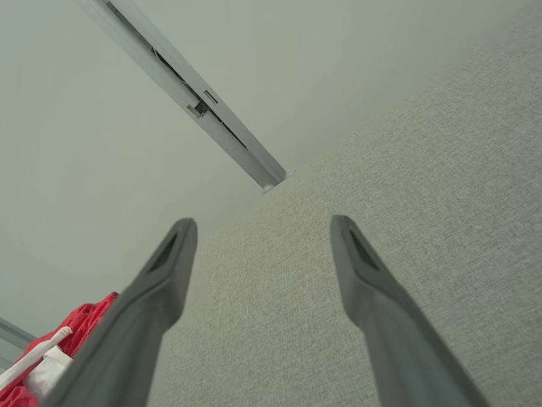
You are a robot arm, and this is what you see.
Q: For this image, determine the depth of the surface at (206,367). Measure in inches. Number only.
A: 11.7
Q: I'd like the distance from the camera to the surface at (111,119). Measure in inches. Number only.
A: 28.4
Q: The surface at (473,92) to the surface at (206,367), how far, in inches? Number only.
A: 13.9
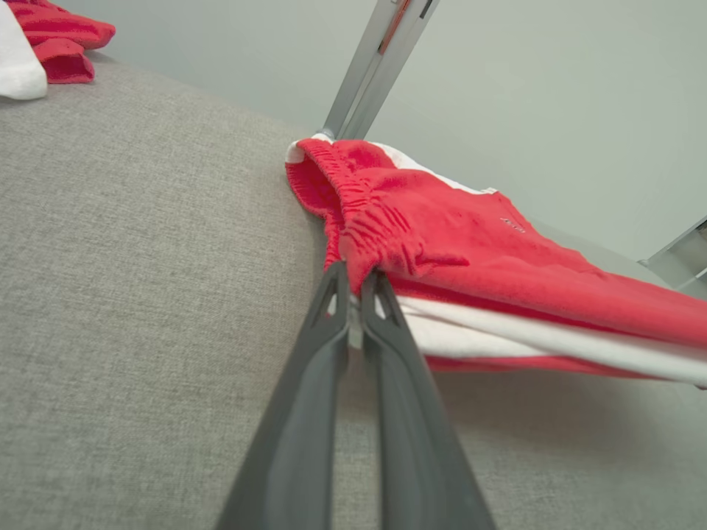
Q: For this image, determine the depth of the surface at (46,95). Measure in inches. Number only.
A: 7.8
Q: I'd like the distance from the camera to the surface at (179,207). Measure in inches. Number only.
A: 7.4
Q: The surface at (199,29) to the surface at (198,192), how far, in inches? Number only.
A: 18.1
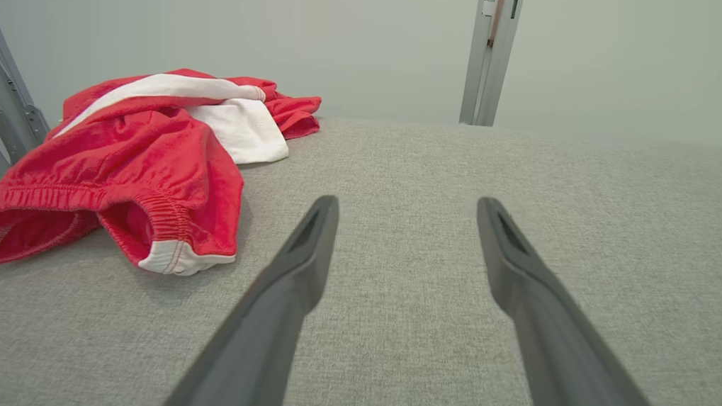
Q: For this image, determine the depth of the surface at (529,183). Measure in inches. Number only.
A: 12.3
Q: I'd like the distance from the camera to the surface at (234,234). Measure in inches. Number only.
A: 9.5
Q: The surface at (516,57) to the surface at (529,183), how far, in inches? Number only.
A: 18.3
